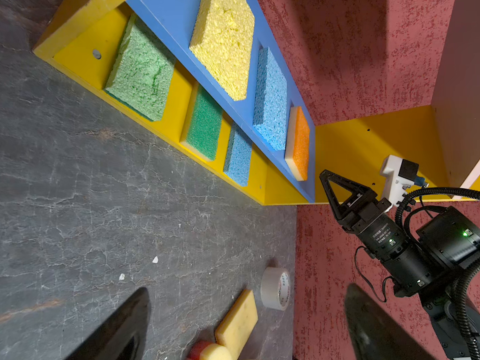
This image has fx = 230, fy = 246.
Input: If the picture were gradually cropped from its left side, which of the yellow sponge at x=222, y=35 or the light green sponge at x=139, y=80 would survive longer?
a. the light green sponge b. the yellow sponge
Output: b. the yellow sponge
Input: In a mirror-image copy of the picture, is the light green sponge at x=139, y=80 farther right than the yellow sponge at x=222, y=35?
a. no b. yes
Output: b. yes
